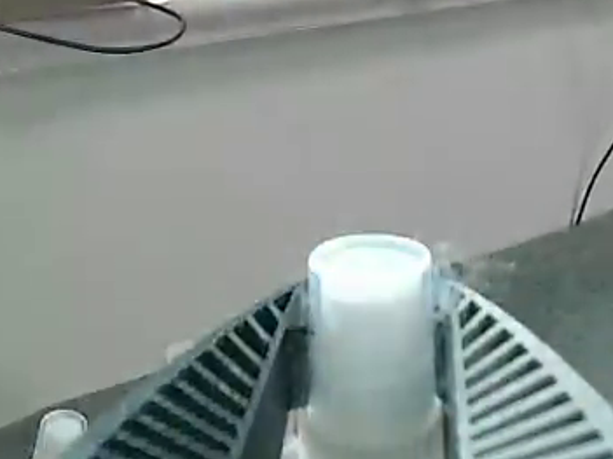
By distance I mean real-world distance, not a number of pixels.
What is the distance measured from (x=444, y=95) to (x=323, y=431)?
513mm

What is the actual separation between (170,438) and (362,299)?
0.038m

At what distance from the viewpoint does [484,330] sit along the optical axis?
4.42 inches

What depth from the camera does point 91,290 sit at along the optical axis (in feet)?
1.687

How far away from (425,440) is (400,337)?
18 millimetres

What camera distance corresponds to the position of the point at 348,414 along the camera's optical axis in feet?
0.414

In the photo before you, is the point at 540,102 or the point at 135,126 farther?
the point at 540,102

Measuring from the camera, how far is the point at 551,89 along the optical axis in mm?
678

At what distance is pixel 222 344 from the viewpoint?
0.392ft

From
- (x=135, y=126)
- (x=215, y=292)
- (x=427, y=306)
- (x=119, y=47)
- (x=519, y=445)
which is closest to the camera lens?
(x=519, y=445)

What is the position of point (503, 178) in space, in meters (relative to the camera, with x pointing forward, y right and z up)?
(0.687, 0.174, 0.045)

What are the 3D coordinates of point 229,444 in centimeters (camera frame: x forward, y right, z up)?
(9.9, -0.9, -2.6)

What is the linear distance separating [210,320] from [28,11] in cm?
25.5

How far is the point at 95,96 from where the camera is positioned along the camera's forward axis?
46.5 cm

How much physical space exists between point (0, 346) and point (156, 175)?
139 millimetres

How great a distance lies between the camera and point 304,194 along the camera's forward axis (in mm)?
576

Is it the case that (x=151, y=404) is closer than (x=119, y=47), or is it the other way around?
(x=151, y=404)

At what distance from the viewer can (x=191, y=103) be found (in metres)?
0.500

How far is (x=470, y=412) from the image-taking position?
9.9 centimetres

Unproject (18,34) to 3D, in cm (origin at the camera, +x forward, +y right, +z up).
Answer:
(38.5, -13.9, 9.5)

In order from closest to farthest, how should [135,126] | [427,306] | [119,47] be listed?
[427,306]
[119,47]
[135,126]

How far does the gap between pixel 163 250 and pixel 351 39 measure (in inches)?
7.68

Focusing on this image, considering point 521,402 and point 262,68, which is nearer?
point 521,402
